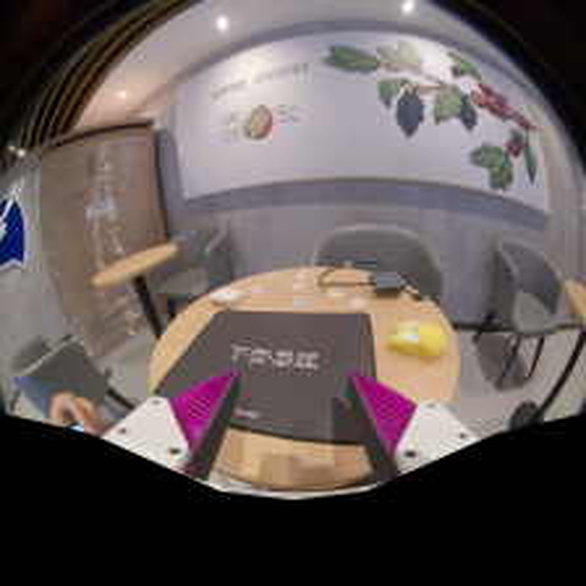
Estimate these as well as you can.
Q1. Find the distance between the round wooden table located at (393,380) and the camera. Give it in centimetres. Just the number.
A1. 25.9

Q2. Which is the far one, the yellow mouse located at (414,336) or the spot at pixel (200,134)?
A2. spot at pixel (200,134)

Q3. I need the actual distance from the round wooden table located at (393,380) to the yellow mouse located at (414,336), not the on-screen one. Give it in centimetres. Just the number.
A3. 7.8

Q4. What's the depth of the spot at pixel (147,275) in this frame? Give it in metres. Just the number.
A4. 1.707

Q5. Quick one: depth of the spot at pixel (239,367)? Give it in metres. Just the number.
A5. 0.306

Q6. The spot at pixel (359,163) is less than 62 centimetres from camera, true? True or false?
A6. False.

